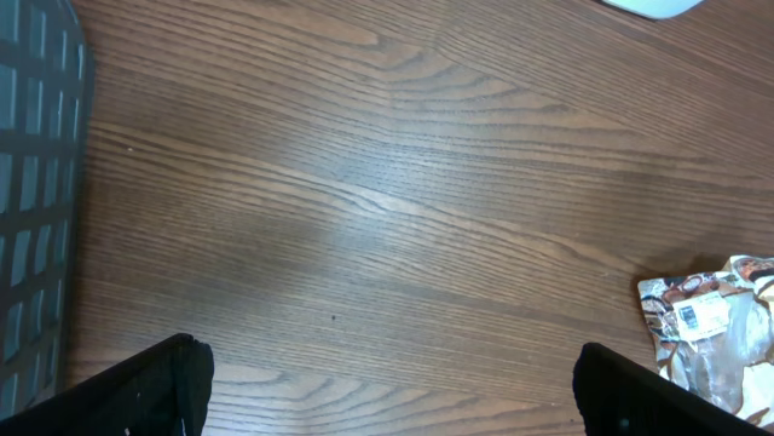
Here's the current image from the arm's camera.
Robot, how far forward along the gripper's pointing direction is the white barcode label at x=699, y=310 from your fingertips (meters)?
Around 0.229 meters.

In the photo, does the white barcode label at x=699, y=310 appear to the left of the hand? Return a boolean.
False

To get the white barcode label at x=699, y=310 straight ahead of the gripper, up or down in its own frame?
Down.

